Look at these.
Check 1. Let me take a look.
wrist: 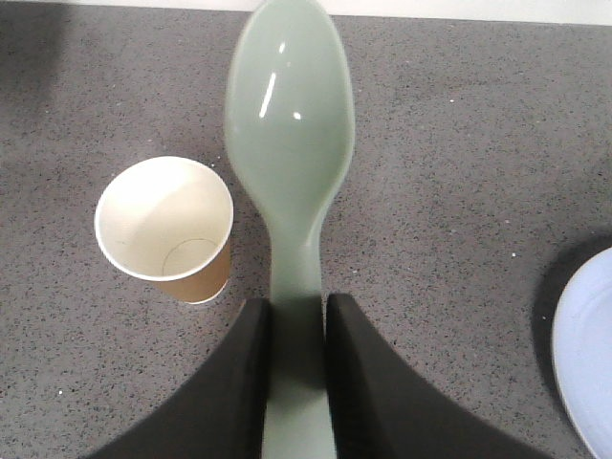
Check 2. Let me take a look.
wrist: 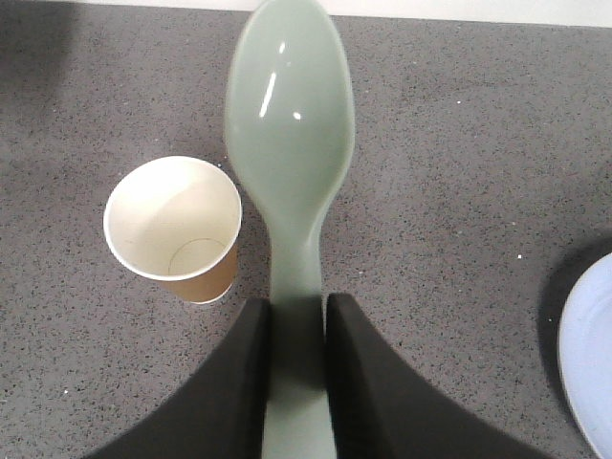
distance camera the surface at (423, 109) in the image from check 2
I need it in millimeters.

That's 505 millimetres.

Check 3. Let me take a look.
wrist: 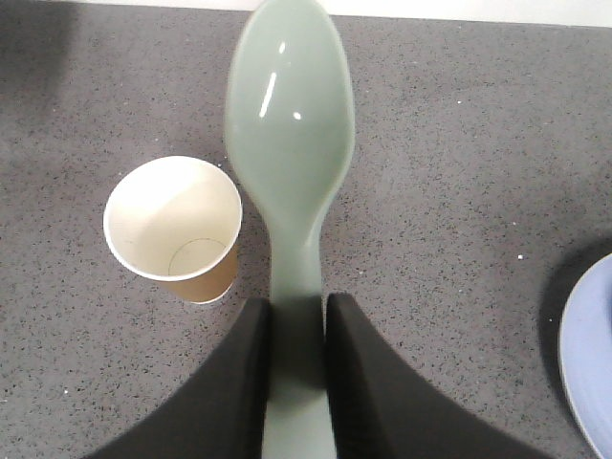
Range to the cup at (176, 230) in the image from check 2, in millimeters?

It's about 402 millimetres away.

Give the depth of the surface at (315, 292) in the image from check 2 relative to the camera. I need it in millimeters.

I'd estimate 120 millimetres.

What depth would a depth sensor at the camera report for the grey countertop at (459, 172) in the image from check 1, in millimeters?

The camera is 473 millimetres from the grey countertop at (459, 172) in the image from check 1.

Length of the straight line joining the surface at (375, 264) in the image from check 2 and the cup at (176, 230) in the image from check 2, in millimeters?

Roughly 178 millimetres.

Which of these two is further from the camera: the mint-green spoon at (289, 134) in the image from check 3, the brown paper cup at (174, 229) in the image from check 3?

The brown paper cup.

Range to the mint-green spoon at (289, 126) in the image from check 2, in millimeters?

Somewhere near 155 millimetres.

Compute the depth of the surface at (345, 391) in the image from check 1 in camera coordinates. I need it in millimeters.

It's roughly 88 millimetres from the lens.

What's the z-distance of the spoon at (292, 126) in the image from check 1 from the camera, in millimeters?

Depth: 164 millimetres.

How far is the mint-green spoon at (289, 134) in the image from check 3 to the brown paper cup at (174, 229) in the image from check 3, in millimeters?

My estimate is 262 millimetres.

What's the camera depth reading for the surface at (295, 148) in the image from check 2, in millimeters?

151 millimetres.

